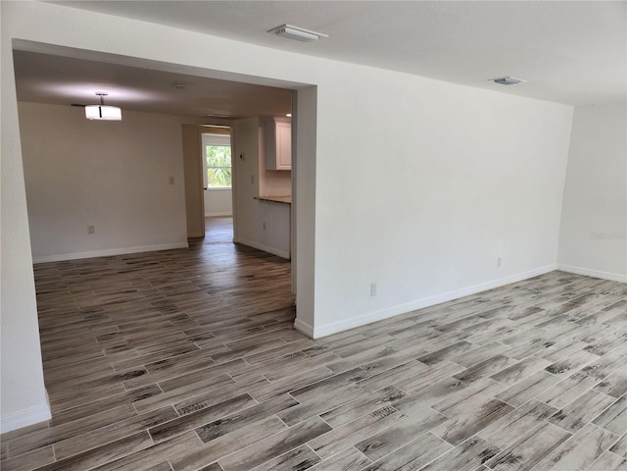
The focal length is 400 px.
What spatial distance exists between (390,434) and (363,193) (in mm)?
1984

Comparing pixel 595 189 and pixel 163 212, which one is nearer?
pixel 595 189

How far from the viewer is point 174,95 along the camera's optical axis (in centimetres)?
472

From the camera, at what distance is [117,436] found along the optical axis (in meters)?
2.23

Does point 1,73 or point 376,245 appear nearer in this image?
point 1,73

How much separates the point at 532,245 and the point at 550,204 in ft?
2.15

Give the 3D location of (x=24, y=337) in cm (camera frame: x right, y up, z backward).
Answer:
(-158, -56, -221)

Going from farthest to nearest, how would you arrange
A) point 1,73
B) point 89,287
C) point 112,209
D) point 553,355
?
point 112,209 → point 89,287 → point 553,355 → point 1,73

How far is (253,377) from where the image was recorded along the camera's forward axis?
2.85m

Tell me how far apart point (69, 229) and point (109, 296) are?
2.28m

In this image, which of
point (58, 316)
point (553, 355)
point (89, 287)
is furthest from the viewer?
point (89, 287)

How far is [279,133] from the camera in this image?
6660 mm

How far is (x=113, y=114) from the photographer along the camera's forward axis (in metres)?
4.70

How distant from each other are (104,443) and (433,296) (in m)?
3.28

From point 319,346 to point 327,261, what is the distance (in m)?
0.71

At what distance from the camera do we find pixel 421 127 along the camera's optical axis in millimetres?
3861

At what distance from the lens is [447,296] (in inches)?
176

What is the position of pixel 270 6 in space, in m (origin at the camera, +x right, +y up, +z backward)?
(-0.22, 1.18, -2.08)

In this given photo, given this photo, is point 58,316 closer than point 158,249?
Yes

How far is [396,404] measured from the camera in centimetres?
254

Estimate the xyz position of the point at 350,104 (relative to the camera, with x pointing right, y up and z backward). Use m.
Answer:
(0.31, 1.09, -3.35)

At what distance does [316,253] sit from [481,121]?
2.47m

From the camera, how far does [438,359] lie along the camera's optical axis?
3135 millimetres
